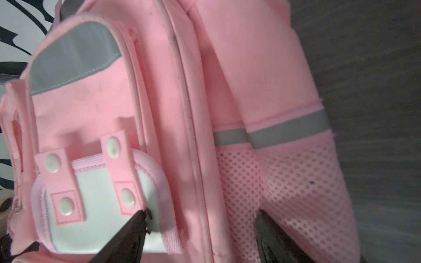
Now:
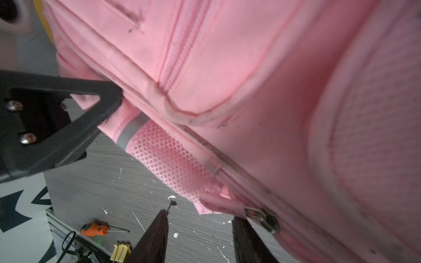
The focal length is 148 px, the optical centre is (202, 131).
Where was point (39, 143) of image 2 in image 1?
out of view
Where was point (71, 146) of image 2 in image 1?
out of view
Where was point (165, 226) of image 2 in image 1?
on the gripper
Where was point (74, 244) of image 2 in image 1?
out of view
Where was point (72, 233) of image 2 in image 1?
out of view
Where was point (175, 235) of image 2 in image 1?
out of view
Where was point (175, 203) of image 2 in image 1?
out of view
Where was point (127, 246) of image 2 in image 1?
out of view
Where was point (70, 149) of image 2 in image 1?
out of view
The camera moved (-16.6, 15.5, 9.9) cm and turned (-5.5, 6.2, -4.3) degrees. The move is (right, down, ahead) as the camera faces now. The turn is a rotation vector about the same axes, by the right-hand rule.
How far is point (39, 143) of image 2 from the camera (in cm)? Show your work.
Match in image 1: out of view, so can't triangulate
Depth ≈ 9.8 cm
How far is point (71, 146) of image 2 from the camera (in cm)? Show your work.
Match in image 1: out of view, so can't triangulate
Depth ≈ 10.7 cm
